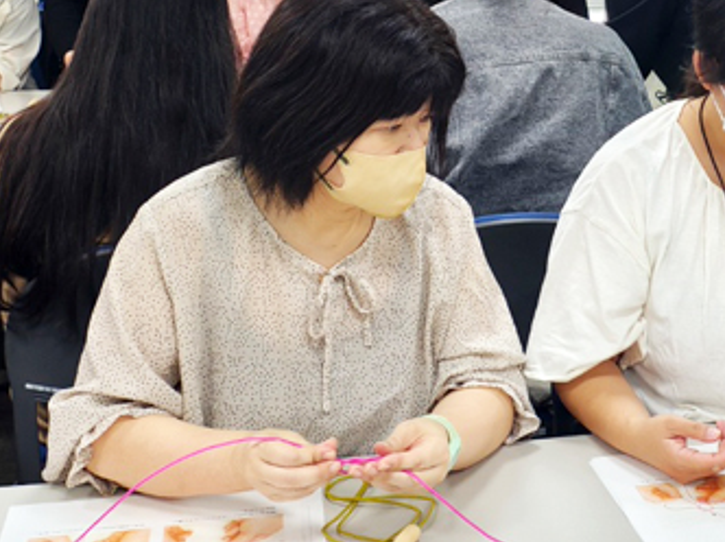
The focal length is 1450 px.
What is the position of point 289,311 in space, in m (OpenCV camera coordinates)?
(-0.09, 0.05, 1.80)

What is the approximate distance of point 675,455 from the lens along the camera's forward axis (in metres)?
1.68

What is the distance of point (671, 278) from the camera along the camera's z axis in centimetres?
190

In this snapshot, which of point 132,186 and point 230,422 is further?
point 132,186

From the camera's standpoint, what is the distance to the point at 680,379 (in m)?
1.92

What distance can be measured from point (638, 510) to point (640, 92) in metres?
1.32

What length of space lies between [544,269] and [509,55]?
566 mm

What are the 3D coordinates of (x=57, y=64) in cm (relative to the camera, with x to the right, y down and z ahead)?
(-87, -60, 427)

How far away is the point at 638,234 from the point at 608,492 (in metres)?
0.37

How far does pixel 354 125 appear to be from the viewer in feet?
5.56

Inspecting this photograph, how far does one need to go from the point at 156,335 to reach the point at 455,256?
1.24 feet

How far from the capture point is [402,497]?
169 cm

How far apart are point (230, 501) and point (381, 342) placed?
0.88ft

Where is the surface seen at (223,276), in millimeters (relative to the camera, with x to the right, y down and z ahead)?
(-164, 5, 1784)

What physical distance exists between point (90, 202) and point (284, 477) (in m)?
0.78

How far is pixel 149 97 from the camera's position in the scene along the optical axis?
2.25m

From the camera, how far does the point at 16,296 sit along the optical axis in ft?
7.13

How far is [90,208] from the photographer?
2.20m

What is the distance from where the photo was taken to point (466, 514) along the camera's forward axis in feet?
5.42

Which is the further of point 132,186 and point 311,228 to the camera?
point 132,186

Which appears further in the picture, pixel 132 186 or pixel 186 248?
pixel 132 186
